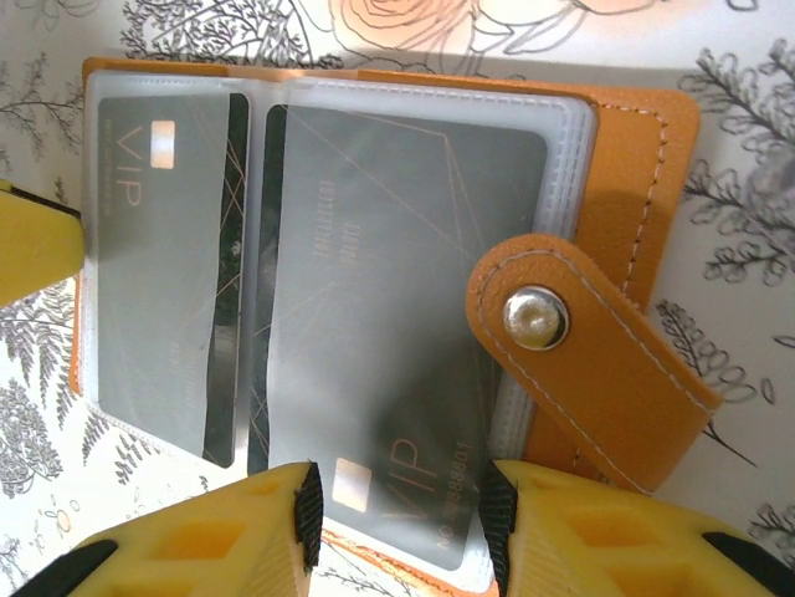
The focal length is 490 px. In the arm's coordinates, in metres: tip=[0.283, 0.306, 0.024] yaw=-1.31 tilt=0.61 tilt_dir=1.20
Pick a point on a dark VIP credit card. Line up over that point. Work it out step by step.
Dark VIP credit card: at (381, 384)
Spot straight below the gripper: (413, 477)
Gap right in the image ≈ -0.005 m
Gap up in the image ≈ 0.019 m
Image right, in the arm's axes = (cos(yaw), sin(yaw)) = (cos(-1.31), sin(-1.31)) = (0.258, -0.966)
Image up, in the arm's axes = (-sin(yaw), cos(yaw)) = (0.966, 0.258)
Move = gap right · image right + gap up · image up = -0.005 · (0.258, -0.966) + 0.019 · (0.966, 0.258) = (0.017, 0.010) m
Goal = tip + move = (0.283, 0.306) + (0.017, 0.010) = (0.300, 0.316) m
Distance to move = √(0.017² + 0.010²) = 0.01972 m
Lined up already (within 0.02 m)? 0.01972 < 0.02, so yes
